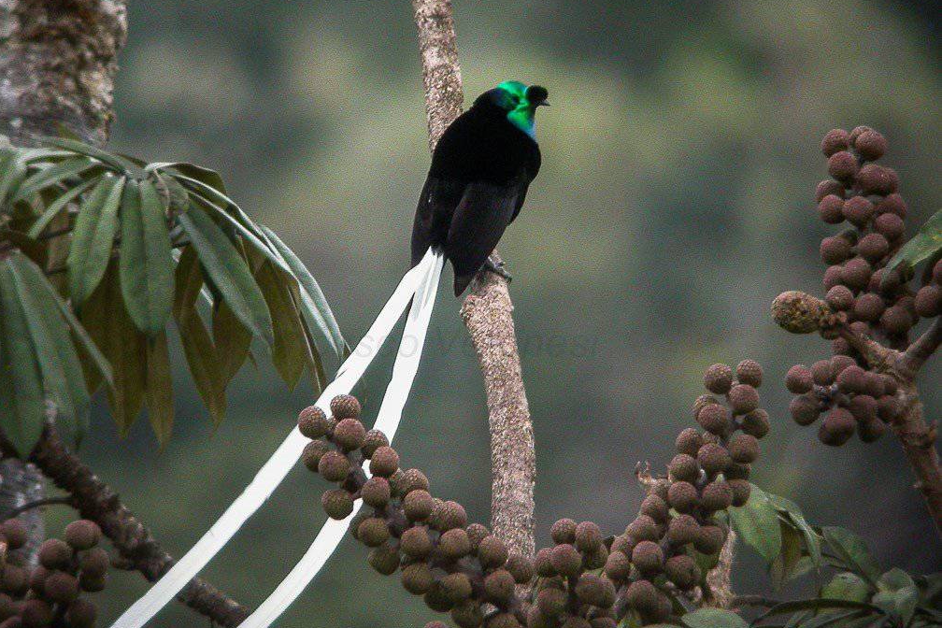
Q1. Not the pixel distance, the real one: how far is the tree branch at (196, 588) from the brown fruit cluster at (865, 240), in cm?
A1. 65.5 centimetres

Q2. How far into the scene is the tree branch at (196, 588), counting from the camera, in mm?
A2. 1508 millimetres

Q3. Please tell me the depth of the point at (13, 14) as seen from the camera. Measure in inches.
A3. 75.2 inches

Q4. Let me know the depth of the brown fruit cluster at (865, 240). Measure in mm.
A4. 1421 millimetres

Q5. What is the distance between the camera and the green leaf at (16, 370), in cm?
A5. 132.7 centimetres

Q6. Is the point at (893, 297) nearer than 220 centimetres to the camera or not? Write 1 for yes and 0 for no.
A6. 1

